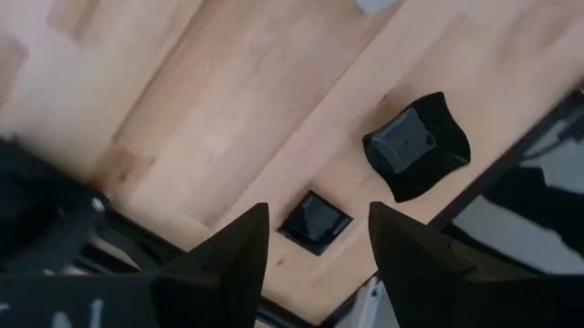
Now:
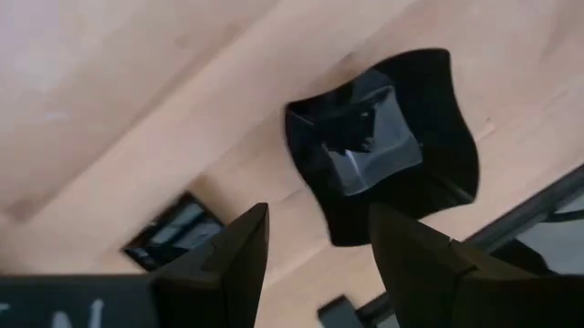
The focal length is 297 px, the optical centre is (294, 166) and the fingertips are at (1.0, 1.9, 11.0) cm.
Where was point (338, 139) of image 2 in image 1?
[390, 147]
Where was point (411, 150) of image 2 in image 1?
[430, 141]
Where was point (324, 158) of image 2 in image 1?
[380, 156]
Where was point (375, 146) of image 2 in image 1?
[410, 146]
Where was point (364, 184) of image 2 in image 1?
[405, 165]
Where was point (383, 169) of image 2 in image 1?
[416, 157]
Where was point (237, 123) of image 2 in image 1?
[329, 147]
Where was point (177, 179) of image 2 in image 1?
[299, 184]
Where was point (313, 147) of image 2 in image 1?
[376, 153]
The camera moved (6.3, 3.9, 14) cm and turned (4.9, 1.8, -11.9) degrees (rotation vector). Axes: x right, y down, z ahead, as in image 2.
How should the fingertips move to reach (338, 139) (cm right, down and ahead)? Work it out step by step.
Same point in image 1: (390, 147)
Lens distortion: small
Corrected for the turn = (390, 147) rotated by (-4.9, -1.8, 11.9) degrees = (379, 191)
Parallax in y = 191 - 139 = 52 px
Pixels from centre = 191 - 166 = 25 px
Depth = (focal length * move down - pixels from centre * move ahead) / parallax = (297 * 3.9 - 25 * 14) / 52 = (1158.3 - 350) / 52 = 808.3 / 52 = 15.5 cm
Right of the camera = (x - centre x) * depth / focal length = (338 - 294) * 15.5 / 297 = 2.3 cm
Down from the camera = (y - centre y) * depth / focal length = (139 - 166) * 15.5 / 297 = -1.4 cm
Offset = (right, down, depth) - fingertips = (2.3, -1.4, 15.5) - (1.0, 1.9, 11.0) = (1.3, -3.3, 4.5) cm
Between the fingers? no
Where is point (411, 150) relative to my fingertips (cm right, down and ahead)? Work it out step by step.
Same point in image 1: (430, 141)
Lens distortion: small
Corrected for the turn = (430, 141) rotated by (-4.9, -1.8, 11.9) degrees = (419, 194)
Parallax in y = 194 - 150 = 44 px
Pixels from centre = 194 - 166 = 28 px
Depth = (focal length * move down - pixels from centre * move ahead) / parallax = (297 * 3.9 - 28 * 14) / 44 = (1158.3 - 392) / 44 = 766.3 / 44 = 17.4 cm
Right of the camera = (x - centre x) * depth / focal length = (411 - 294) * 17.4 / 297 = 6.9 cm
Down from the camera = (y - centre y) * depth / focal length = (150 - 166) * 17.4 / 297 = -0.9 cm
Offset = (right, down, depth) - fingertips = (6.9, -0.9, 17.4) - (1.0, 1.9, 11.0) = (5.9, -2.8, 6.4) cm
Between the fingers? no
